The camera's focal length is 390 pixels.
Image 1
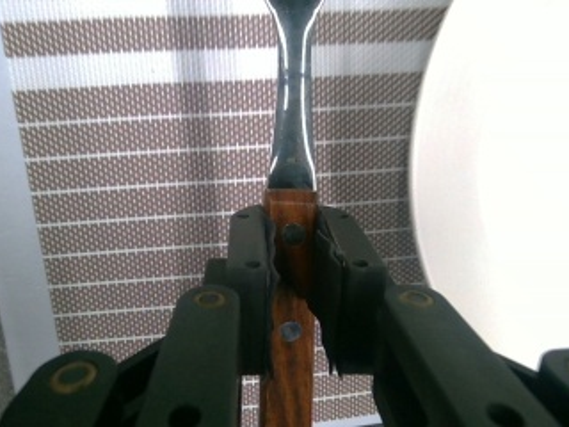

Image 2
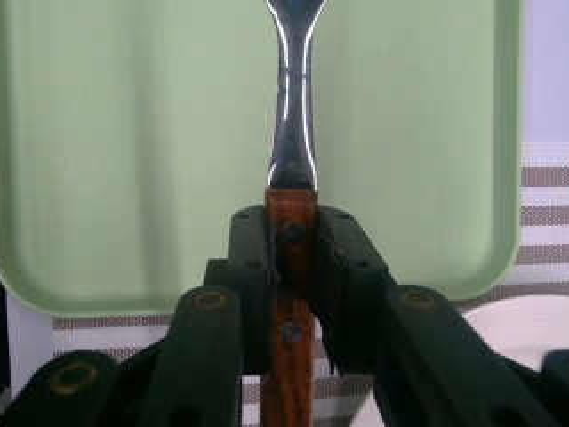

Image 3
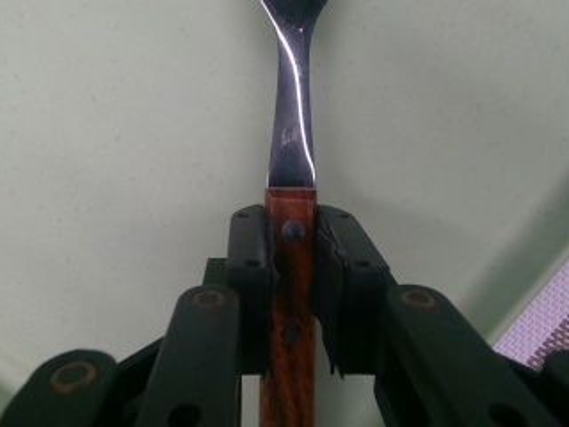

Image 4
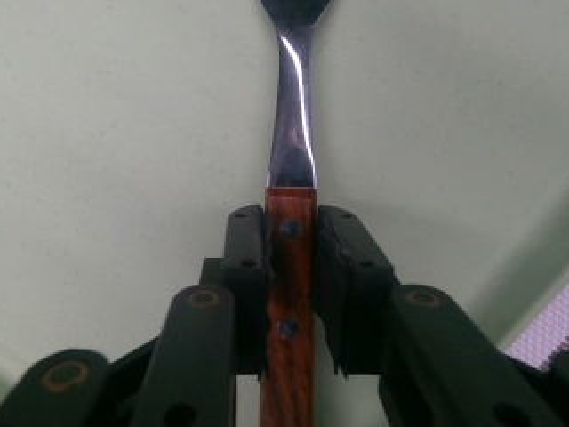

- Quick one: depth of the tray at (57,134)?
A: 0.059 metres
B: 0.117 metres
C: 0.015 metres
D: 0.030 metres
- B: 0.117 metres
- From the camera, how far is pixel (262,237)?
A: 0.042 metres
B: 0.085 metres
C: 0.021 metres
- B: 0.085 metres
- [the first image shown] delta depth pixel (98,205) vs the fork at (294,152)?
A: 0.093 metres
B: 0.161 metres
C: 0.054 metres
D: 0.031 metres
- C: 0.054 metres
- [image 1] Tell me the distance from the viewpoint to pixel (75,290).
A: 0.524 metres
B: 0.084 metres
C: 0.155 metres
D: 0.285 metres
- C: 0.155 metres
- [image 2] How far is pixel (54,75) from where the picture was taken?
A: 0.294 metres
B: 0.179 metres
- B: 0.179 metres
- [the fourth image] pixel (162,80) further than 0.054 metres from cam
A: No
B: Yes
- B: Yes
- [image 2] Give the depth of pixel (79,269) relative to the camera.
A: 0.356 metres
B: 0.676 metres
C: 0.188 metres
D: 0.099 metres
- C: 0.188 metres
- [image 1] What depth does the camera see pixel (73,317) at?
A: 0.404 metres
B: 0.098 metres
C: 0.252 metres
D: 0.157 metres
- D: 0.157 metres
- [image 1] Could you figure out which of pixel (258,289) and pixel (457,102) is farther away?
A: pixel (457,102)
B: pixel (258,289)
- A: pixel (457,102)
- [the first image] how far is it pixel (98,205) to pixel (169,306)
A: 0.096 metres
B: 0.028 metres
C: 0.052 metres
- C: 0.052 metres
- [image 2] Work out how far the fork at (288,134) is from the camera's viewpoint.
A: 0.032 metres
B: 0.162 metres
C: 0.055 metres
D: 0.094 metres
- D: 0.094 metres
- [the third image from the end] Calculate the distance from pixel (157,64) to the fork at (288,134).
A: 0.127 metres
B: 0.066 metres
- A: 0.127 metres
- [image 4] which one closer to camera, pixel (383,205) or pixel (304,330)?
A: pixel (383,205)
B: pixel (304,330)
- B: pixel (304,330)
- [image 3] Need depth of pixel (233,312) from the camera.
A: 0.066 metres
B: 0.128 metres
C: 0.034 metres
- A: 0.066 metres
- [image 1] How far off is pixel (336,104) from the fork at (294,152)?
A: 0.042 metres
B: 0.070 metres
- B: 0.070 metres
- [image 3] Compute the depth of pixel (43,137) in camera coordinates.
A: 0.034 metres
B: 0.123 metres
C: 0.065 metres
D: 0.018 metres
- B: 0.123 metres
